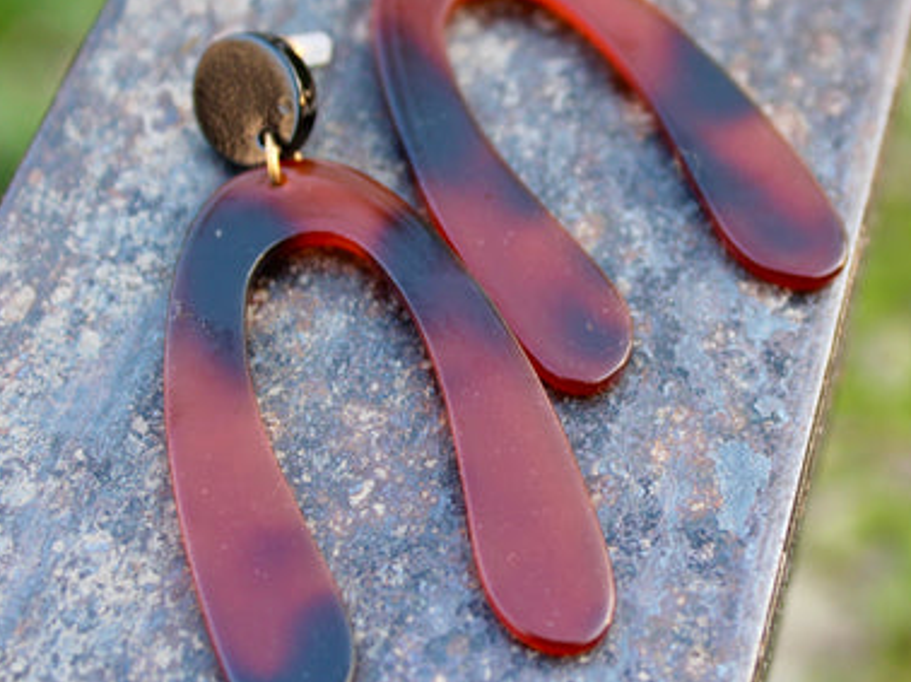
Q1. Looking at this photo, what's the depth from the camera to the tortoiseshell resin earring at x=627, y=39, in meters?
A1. roughly 0.203m

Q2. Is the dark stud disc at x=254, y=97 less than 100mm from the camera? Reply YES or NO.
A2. NO

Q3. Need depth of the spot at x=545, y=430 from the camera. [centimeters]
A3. roughly 17.9cm

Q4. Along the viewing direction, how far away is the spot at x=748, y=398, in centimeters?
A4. roughly 18.6cm

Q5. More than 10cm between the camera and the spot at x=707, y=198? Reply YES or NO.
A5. YES

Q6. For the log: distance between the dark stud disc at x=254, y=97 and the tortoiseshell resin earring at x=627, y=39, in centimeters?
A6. roughly 3.6cm

